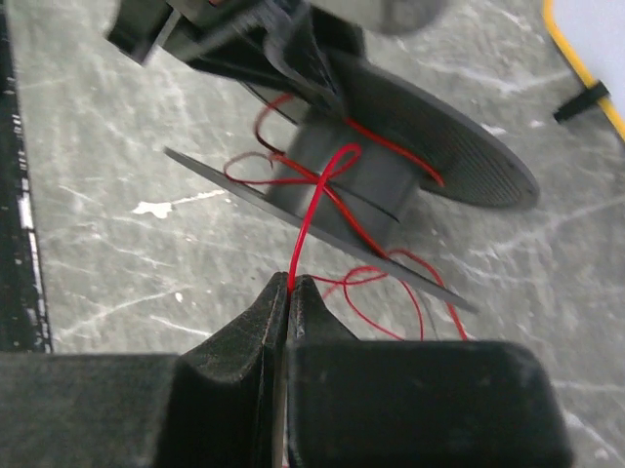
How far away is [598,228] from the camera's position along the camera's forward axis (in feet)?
1.069

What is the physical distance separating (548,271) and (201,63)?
0.295 m

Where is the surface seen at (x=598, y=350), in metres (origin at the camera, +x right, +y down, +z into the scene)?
(0.219, 0.089, 0.323)

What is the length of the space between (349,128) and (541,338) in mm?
239

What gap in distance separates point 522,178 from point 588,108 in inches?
6.36

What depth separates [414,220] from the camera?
0.348 metres

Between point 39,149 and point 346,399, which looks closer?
point 346,399

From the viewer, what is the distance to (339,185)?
21.7cm

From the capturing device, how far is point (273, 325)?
0.096 meters

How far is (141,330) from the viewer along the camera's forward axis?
381mm

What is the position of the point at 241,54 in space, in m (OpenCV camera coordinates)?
(-0.028, -0.071, 0.167)

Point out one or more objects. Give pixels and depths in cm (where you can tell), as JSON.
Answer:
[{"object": "black spool", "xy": [352, 175], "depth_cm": 21.7}, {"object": "red cable", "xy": [309, 219]}]

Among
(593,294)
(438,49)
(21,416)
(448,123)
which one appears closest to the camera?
(21,416)

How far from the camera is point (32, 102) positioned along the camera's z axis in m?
0.407

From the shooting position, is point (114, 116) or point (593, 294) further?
point (114, 116)

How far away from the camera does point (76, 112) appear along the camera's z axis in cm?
39.9

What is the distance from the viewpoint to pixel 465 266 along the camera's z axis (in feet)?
1.116

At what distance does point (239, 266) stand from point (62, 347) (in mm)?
189
